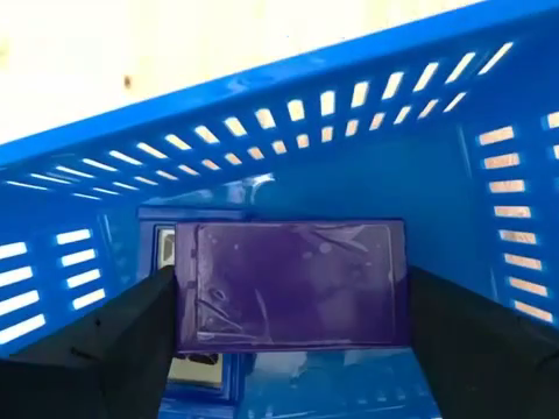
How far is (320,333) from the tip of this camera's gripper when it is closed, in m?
0.020

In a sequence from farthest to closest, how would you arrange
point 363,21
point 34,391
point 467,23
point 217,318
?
point 363,21 > point 217,318 > point 467,23 > point 34,391

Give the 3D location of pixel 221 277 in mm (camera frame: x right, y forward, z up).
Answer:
(-15, 95, -17)

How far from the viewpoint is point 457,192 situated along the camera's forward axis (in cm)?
12.3

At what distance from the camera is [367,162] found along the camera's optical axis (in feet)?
0.412

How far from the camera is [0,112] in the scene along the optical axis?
0.447 ft

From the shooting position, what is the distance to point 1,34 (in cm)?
13.5

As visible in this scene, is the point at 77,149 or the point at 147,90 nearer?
the point at 77,149

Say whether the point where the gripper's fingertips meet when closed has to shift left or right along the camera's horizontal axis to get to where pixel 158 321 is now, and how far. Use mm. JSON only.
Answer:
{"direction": "left", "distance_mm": 30}

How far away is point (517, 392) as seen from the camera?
0.217 feet

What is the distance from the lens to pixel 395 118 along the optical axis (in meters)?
0.109

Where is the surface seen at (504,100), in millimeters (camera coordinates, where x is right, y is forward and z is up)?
(58, 102, 28)

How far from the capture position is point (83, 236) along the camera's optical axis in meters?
0.126

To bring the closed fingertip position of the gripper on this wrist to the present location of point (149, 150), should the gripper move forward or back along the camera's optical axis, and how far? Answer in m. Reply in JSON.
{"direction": "back", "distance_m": 0.021}

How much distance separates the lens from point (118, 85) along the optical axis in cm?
13.2

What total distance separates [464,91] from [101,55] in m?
0.119

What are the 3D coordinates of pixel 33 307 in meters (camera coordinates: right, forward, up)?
(-0.071, 0.103, -0.028)

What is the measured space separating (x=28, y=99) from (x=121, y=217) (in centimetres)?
5.8

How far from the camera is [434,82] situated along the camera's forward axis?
0.090m

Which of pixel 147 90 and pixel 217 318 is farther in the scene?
pixel 147 90

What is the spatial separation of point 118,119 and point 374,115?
0.065 m

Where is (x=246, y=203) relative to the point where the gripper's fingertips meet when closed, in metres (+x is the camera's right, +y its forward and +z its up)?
(-0.014, 0.020, 0.022)

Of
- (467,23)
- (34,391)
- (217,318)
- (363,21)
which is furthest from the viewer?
(363,21)

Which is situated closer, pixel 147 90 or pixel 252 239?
pixel 252 239

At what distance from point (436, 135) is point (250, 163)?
5.9 cm

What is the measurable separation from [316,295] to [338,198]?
4.2cm
